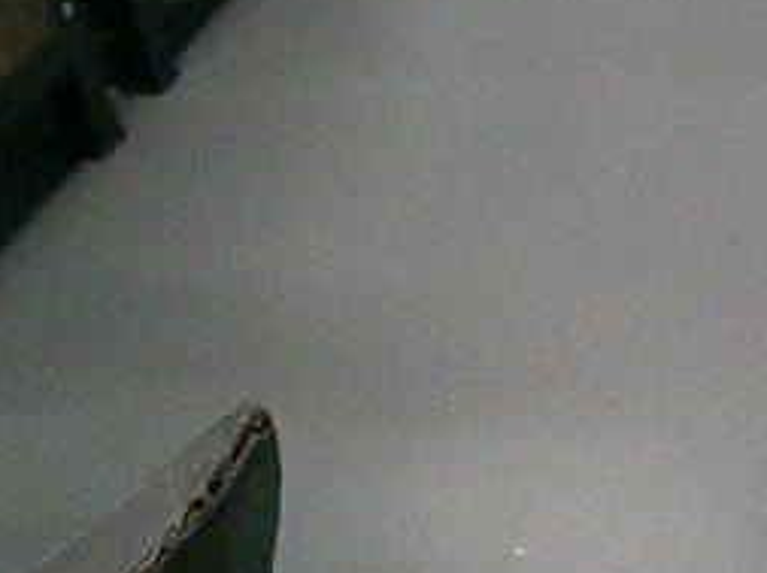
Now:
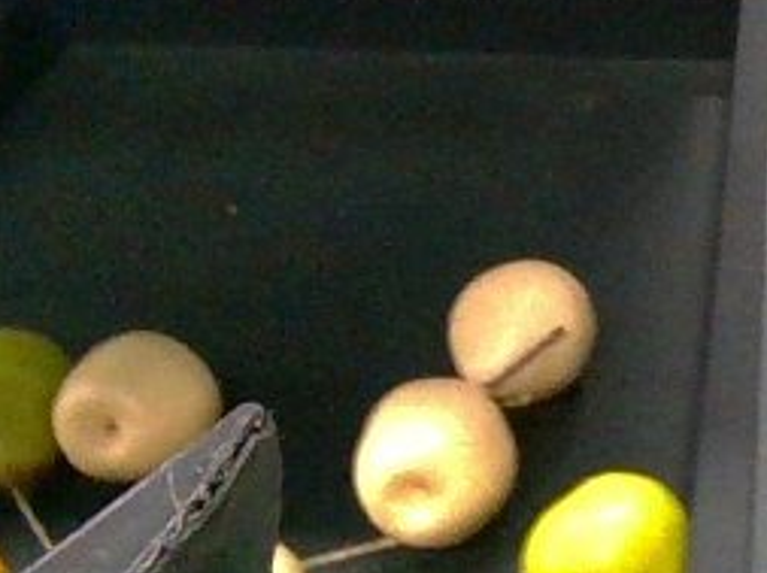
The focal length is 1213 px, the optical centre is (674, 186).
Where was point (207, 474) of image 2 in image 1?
on the gripper
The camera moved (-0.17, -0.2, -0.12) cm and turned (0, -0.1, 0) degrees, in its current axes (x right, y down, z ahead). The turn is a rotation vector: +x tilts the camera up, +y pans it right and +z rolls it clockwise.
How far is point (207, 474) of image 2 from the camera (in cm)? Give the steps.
Match in image 1: it moves with the camera, so can't triangulate
Depth by eye ≈ 8.6 cm
